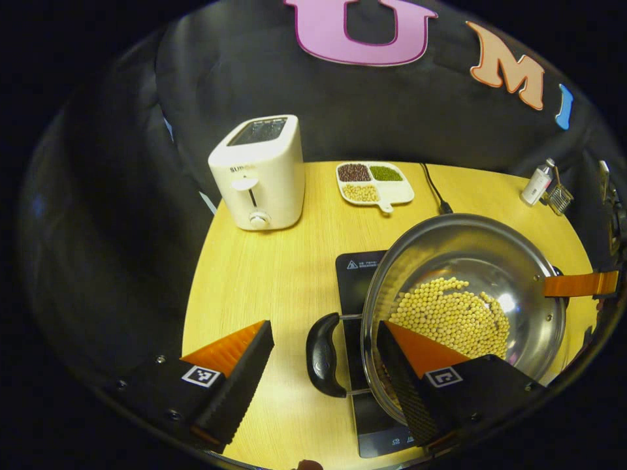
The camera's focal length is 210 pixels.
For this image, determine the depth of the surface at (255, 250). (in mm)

318

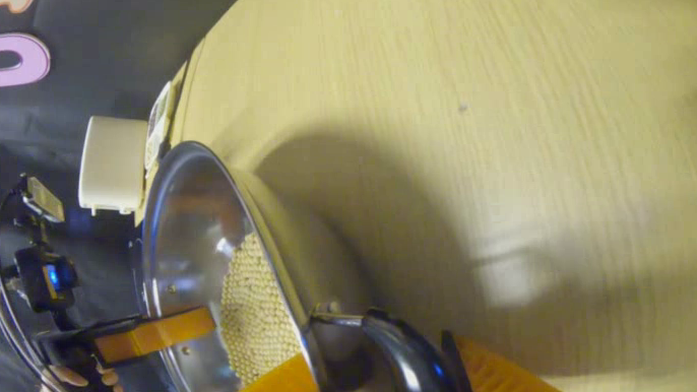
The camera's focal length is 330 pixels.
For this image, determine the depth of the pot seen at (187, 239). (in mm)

273

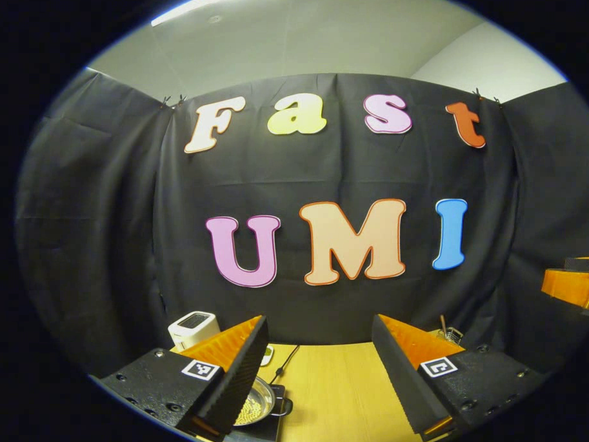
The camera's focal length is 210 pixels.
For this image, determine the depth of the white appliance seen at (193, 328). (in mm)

574

